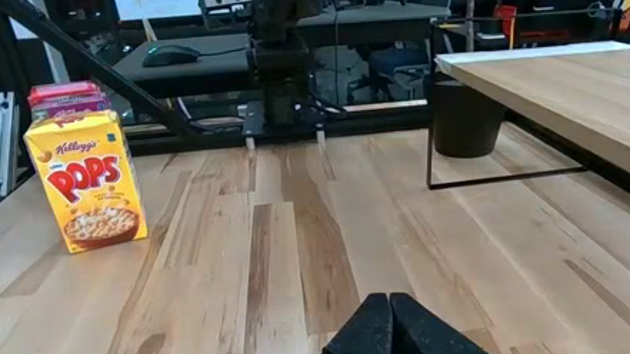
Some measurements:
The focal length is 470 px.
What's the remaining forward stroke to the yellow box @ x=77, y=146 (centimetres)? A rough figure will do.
31 centimetres
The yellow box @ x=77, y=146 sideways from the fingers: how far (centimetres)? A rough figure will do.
Left by 25 centimetres
